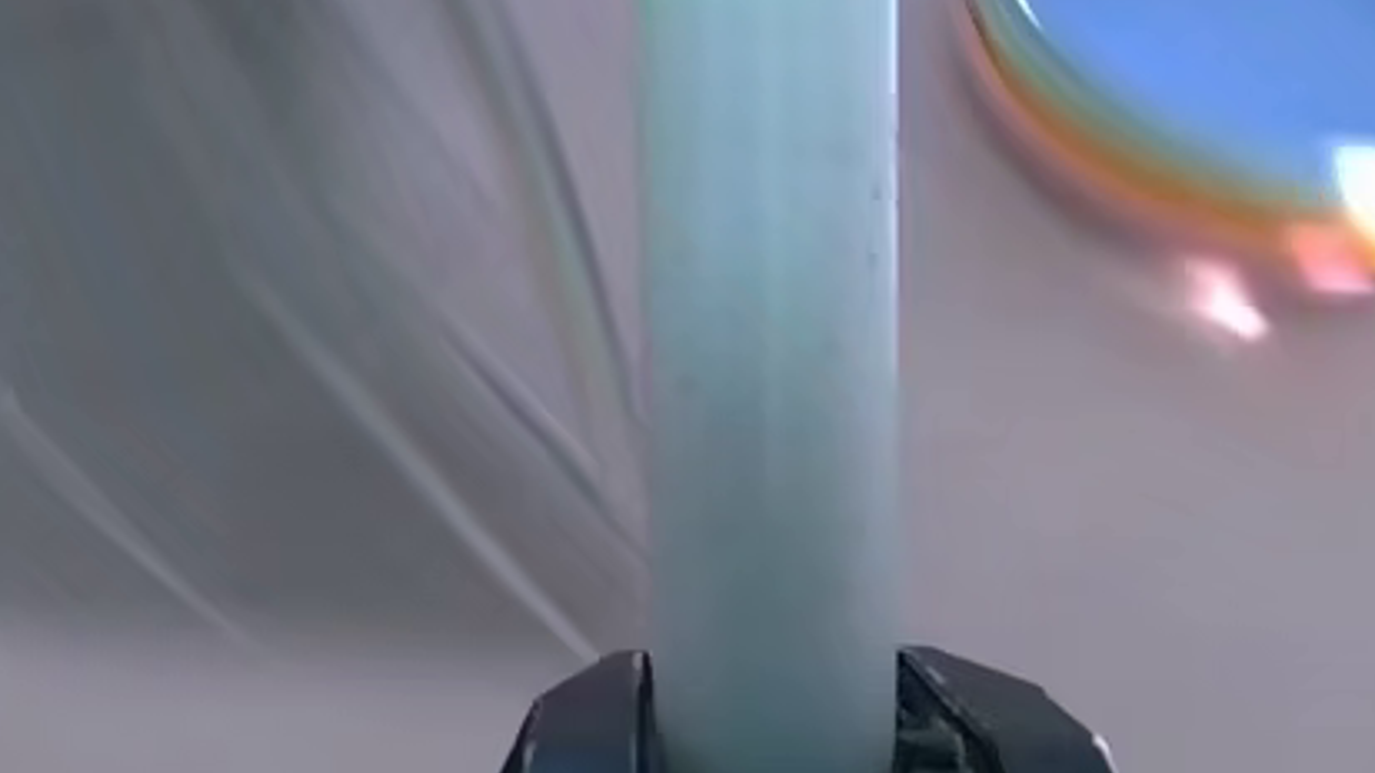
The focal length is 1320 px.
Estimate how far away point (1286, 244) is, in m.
0.369
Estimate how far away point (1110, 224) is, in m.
0.409
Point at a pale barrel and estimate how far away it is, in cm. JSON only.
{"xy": [764, 438], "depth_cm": 7.5}
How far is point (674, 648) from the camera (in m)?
0.078
